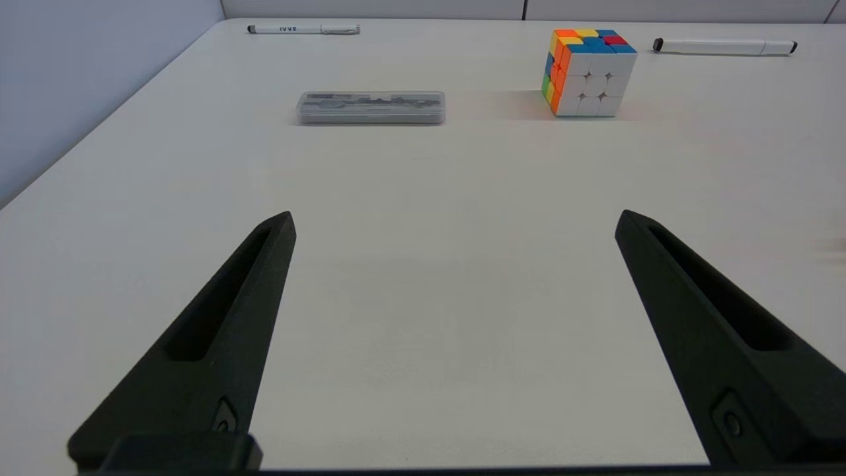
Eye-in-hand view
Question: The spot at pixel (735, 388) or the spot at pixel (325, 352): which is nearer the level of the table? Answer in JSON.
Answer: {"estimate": "spot at pixel (325, 352)"}

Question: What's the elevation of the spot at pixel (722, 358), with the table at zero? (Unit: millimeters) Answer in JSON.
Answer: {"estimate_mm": 106}

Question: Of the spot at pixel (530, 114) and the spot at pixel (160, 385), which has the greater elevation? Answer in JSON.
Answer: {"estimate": "spot at pixel (160, 385)"}

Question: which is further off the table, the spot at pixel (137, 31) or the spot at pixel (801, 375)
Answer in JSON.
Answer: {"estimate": "spot at pixel (801, 375)"}

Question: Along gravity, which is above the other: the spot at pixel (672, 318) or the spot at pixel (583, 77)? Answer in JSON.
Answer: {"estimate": "spot at pixel (672, 318)"}

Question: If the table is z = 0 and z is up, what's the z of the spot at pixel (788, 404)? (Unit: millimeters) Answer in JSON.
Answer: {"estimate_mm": 113}

